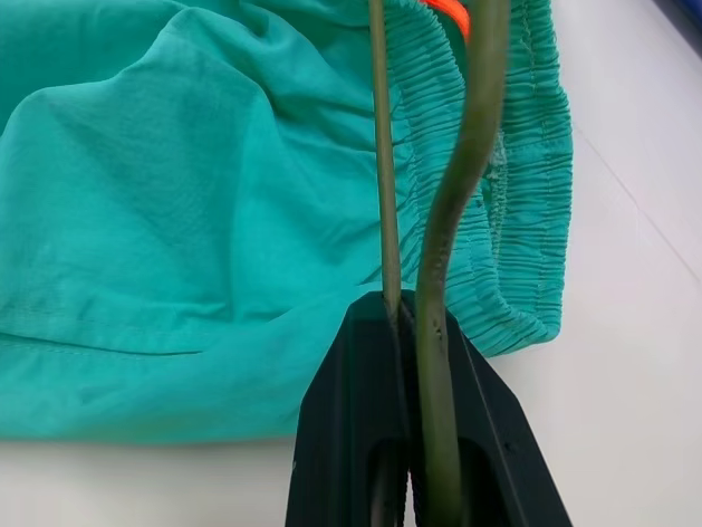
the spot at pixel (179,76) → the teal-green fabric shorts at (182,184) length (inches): 1.3
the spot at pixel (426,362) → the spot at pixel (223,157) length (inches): 4.3
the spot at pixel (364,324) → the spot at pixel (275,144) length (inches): 3.9
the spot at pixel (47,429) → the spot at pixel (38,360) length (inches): 0.8
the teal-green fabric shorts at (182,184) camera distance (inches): 5.5
